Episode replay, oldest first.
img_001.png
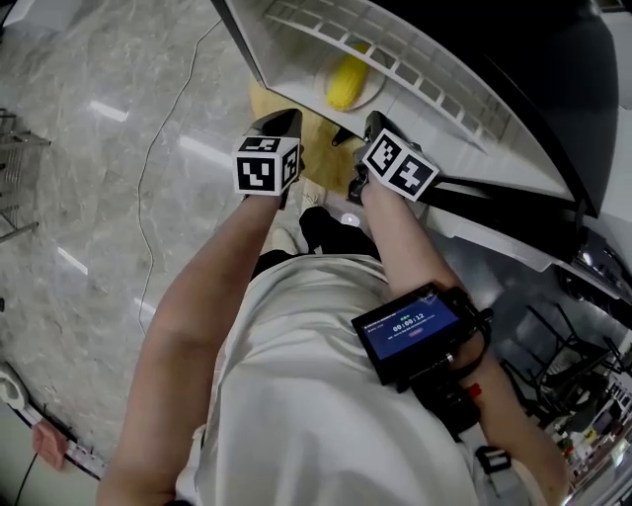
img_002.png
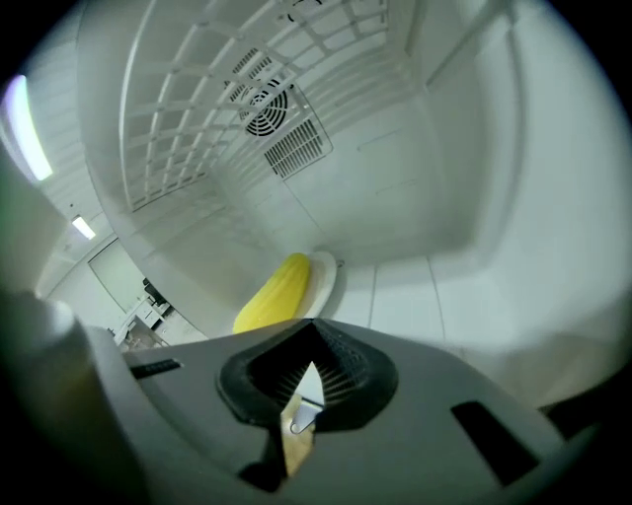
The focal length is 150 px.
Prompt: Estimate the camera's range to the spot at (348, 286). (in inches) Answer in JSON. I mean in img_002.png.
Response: {"value_in": 7.3}

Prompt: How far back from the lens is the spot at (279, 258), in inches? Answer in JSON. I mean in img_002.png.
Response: {"value_in": 13.0}

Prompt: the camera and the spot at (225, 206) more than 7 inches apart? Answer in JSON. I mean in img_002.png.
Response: {"value": true}

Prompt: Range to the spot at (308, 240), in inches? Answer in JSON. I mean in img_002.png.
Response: {"value_in": 10.6}

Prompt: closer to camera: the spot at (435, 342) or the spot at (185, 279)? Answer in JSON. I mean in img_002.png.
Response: {"value": "spot at (435, 342)"}

